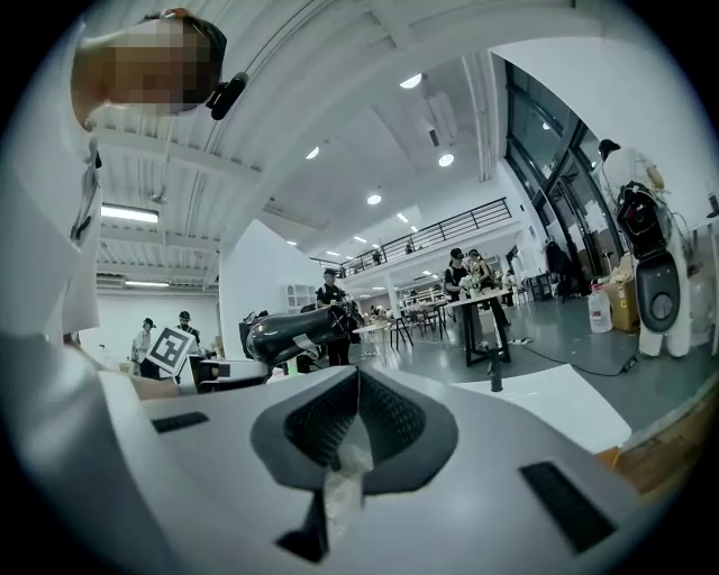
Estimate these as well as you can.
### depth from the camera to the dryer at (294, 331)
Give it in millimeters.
224 millimeters

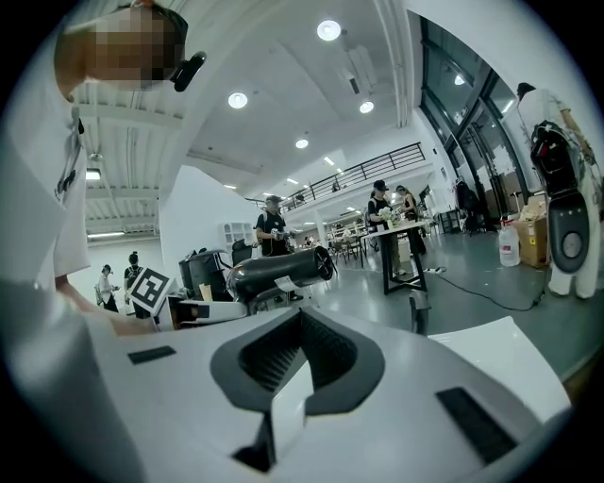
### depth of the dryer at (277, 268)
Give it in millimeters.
190 millimeters

